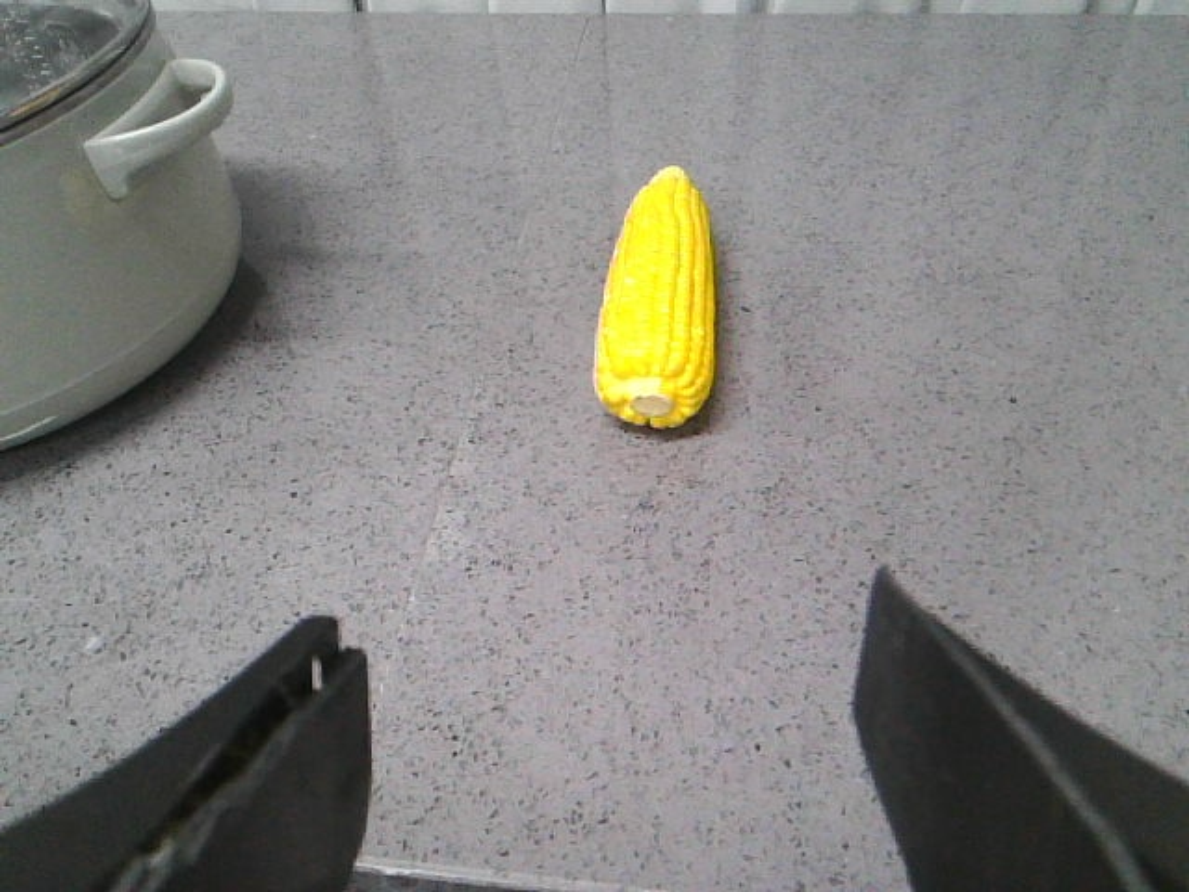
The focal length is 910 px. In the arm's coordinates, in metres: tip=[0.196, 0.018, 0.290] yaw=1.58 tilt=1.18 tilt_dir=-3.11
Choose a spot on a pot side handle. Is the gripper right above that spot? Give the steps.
Pot side handle: at (151, 131)
Where the gripper would land: below the picture
Offset right in the picture ≈ -0.172 m
Offset up in the picture ≈ 0.268 m
Picture right, in the arm's axes = (cos(yaw), sin(yaw)) = (cos(1.58), sin(1.58)) = (-0.009, 1.000)
Picture up, in the arm's axes = (-sin(yaw), cos(yaw)) = (-1.000, -0.009)
Move = offset right × picture right + offset up × picture up = -0.172 × (-0.009, 1.000) + 0.268 × (-1.000, -0.009) = (-0.266, -0.174) m
New position = tip + move = (0.196, 0.018) + (-0.266, -0.174) = (-0.070, -0.156) m
Length of the move = √((-0.266)² + (-0.174)²) = 0.318 m
Lined up (within 0.02 m)? 0.318 ≥ 0.02, so no
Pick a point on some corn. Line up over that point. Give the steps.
Corn: at (654, 344)
Where the gripper would land: below the picture
Offset right in the picture ≈ 0.014 m
Offset up in the picture ≈ 0.233 m
Picture right, in the arm's axes = (cos(yaw), sin(yaw)) = (cos(1.58), sin(1.58)) = (-0.009, 1.000)
Picture up, in the arm's axes = (-sin(yaw), cos(yaw)) = (-1.000, -0.009)
Move = offset right × picture right + offset up × picture up = 0.014 × (-0.009, 1.000) + 0.233 × (-1.000, -0.009) = (-0.233, 0.012) m
New position = tip + move = (0.196, 0.018) + (-0.233, 0.012) = (-0.037, 0.030) m
Length of the move = √((-0.233)² + 0.012²) = 0.233 m
Lined up before moving (within 0.02 m)? 0.233 ≥ 0.02, so no
